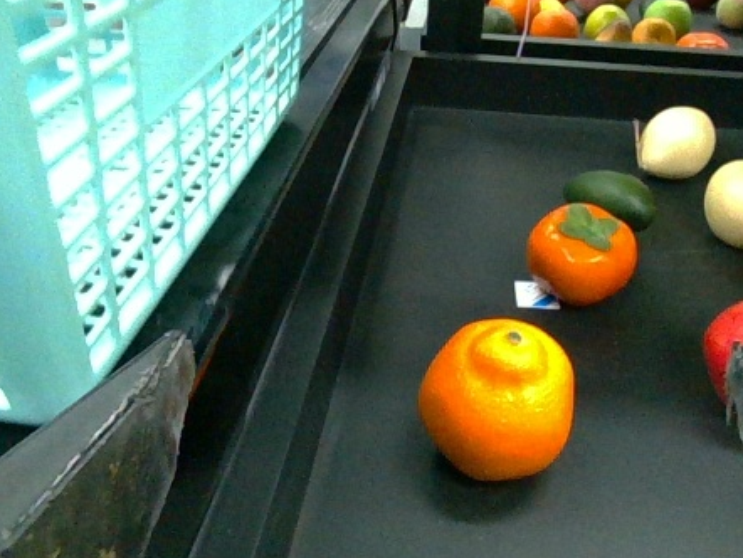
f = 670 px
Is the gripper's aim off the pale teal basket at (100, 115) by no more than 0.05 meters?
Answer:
no
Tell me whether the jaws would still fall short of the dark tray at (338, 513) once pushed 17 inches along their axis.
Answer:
no
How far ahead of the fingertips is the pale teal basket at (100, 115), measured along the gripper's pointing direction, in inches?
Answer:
5.0 inches
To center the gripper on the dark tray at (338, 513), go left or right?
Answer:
left
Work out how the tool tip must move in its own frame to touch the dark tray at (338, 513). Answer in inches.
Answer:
left by 1.8 inches, down by 11.6 inches, forward by 7.5 inches
